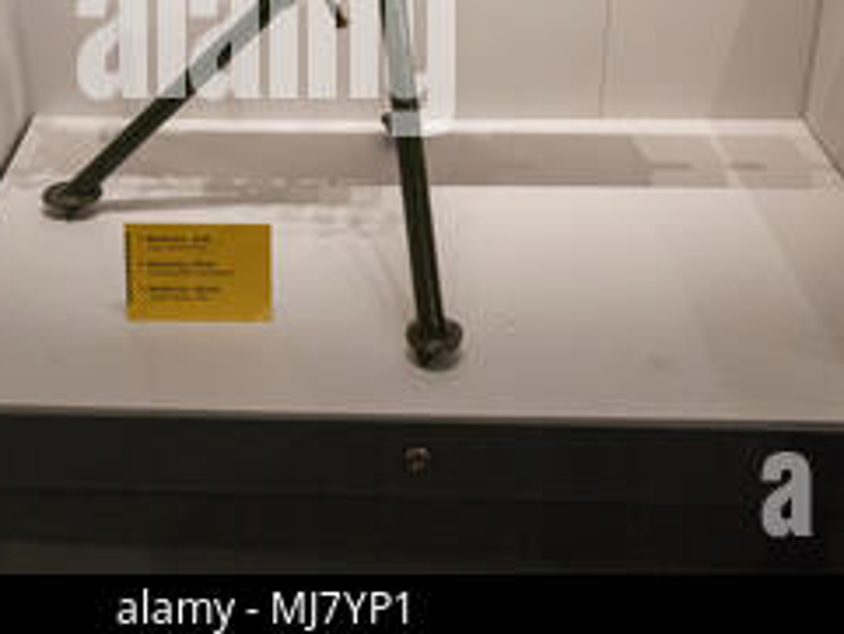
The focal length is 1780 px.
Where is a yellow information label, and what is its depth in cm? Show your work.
Location: (197, 271)
Opposite edges: (127, 271), (271, 274)
Apparent size = √((271 - 127)² + (274 - 271)²) = 144 px
Physical size ≈ 19.7 cm
Distance from the camera = focal length · physical size / apparent size = 1780 · 19.7 / 144 = 243.5 cm
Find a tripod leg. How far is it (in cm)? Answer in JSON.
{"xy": [414, 187], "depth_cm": 242.9}
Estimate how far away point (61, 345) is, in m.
2.52
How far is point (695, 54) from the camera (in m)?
2.99
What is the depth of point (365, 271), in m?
2.66
